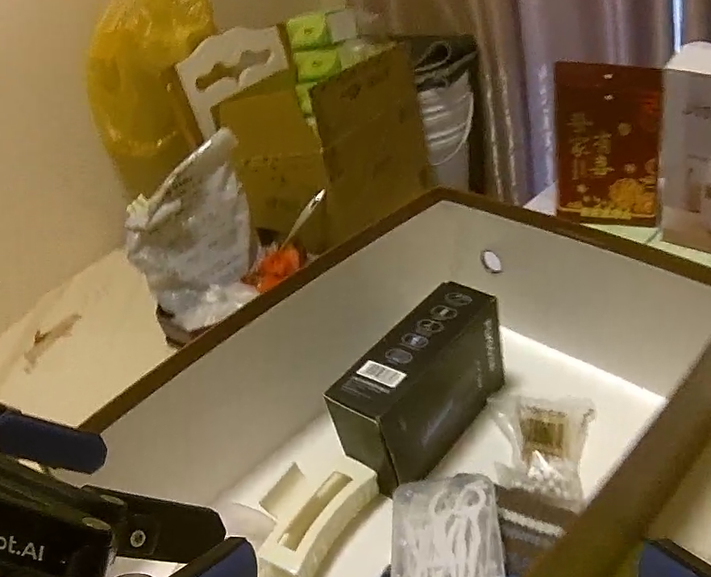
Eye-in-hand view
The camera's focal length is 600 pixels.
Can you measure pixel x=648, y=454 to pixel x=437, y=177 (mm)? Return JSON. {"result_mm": 1393}
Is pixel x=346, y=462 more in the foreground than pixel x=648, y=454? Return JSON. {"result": false}
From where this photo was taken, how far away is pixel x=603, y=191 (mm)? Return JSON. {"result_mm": 556}
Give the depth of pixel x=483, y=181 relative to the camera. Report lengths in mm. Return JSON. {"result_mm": 1765}
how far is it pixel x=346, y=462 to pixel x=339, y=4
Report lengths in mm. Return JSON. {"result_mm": 1765}
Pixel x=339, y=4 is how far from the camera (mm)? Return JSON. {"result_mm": 1797}
